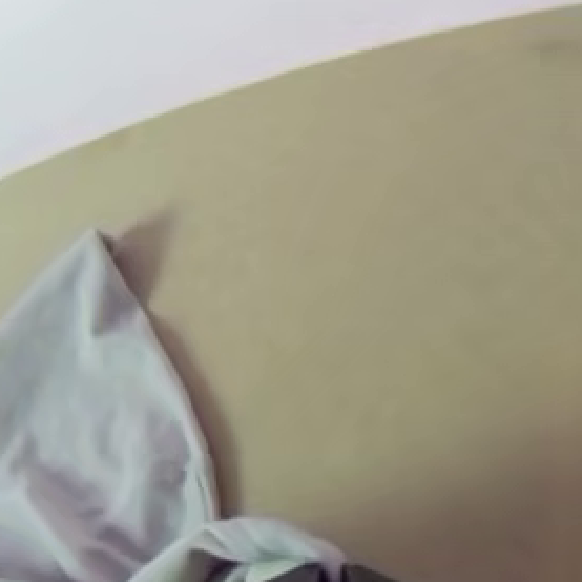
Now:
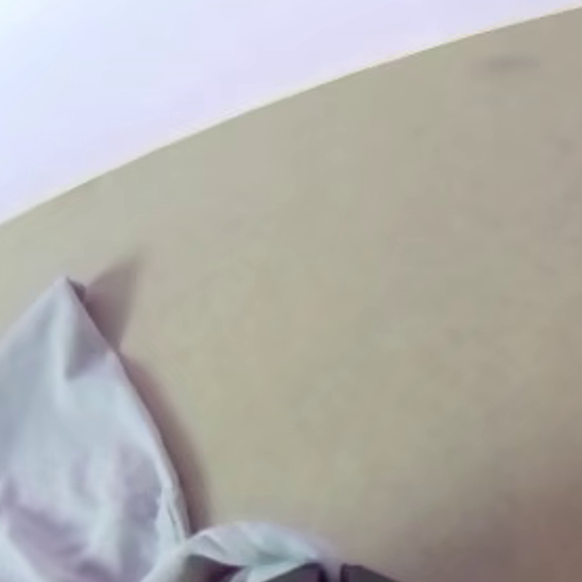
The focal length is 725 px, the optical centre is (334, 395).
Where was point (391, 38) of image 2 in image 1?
[440, 11]
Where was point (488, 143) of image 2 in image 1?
[535, 126]
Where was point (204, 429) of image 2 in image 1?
[234, 394]
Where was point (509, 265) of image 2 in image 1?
[552, 252]
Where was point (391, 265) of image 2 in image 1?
[433, 241]
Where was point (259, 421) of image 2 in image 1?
[291, 389]
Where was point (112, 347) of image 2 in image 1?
[141, 305]
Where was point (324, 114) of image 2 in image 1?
[367, 82]
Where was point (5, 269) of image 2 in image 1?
[28, 217]
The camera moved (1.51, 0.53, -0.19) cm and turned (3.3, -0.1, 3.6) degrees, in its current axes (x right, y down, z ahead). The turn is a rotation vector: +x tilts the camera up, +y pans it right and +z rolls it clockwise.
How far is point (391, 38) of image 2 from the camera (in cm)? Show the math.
In image 1: (440, 11)
Lens distortion: too large to triangulate
Depth ≈ 39.7 cm
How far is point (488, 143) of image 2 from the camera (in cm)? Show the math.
In image 1: (535, 126)
Lens distortion: too large to triangulate
Depth ≈ 33.1 cm
